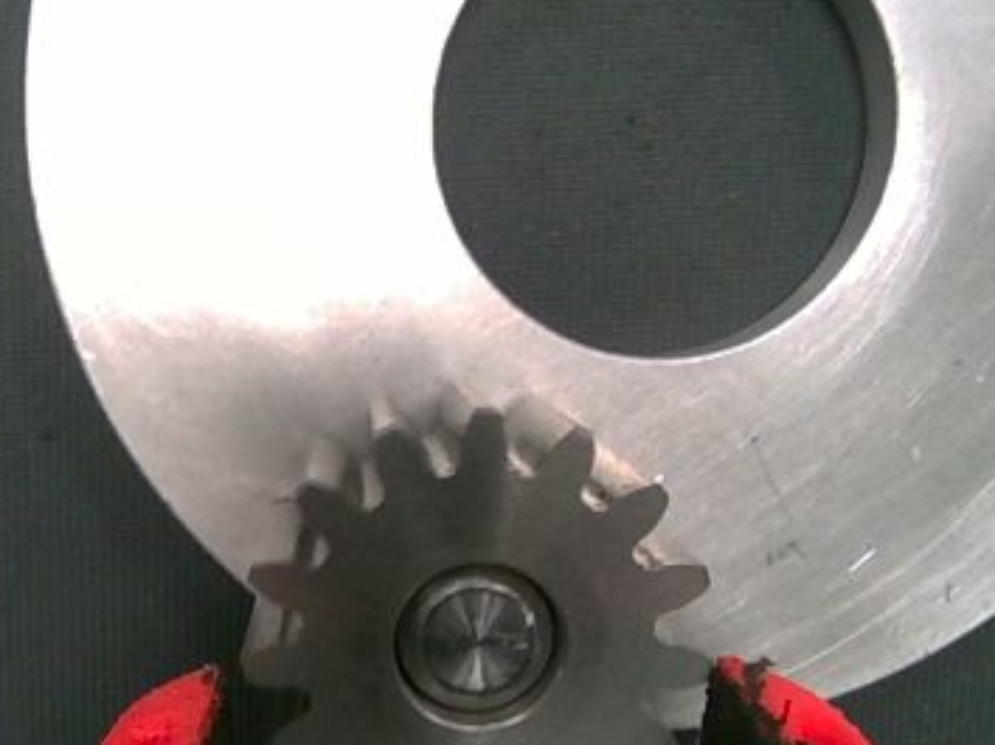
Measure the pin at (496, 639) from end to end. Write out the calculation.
Real size: about 1.3 cm
Opposite edges: (400, 639), (552, 639)
Apparent size = 552 - 400 = 152 px
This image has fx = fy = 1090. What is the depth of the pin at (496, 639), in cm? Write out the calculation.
Depth = focal length * real size / apparent size = 1090 * 1.3 / 152 = 9.3 cm
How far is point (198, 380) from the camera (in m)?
0.12
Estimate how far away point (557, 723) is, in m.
0.09
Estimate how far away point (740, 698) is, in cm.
8.9
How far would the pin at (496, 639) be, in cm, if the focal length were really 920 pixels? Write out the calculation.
Depth = focal length * real size / apparent size = 920 * 1.3 / 152 = 7.9 cm
